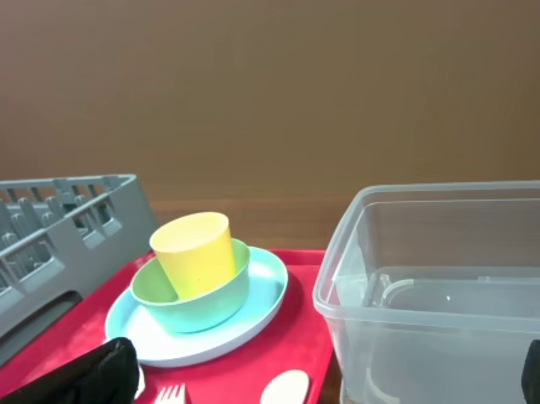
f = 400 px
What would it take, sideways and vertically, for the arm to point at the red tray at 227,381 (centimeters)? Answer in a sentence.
Move 8.6cm left and 19.4cm down to align with the red tray.
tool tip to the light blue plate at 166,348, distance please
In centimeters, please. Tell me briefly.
Something like 32.6cm.
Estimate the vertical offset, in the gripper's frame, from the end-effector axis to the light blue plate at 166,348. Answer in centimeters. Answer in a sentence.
The TCP, moving up or down in the gripper's own frame to center on the light blue plate at 166,348, needs to go 19.8cm down.
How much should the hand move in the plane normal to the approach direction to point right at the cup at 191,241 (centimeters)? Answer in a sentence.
The in-plane displacement from the gripper axis to the cup at 191,241 amounts to 13.1cm left and 11.1cm down.
